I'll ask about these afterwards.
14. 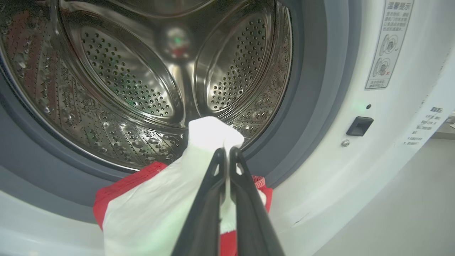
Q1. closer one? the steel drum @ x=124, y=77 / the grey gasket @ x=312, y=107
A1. the grey gasket

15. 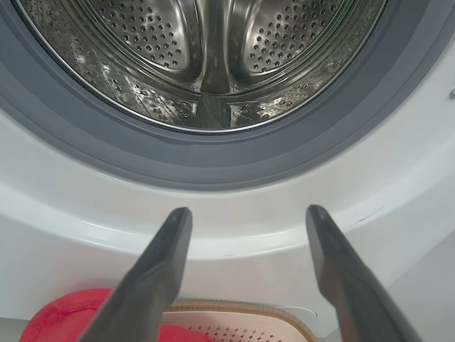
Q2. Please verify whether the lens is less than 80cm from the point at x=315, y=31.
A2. yes

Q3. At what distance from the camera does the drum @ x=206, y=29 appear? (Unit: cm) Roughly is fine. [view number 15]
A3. 49cm

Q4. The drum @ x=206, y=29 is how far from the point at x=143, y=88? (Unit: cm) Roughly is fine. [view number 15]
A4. 15cm

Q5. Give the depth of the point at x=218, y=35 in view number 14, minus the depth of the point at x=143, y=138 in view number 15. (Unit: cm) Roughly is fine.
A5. 11cm

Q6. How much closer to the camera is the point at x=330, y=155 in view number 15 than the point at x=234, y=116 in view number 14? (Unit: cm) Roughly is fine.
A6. 29cm

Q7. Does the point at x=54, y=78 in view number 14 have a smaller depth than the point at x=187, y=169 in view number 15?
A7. no

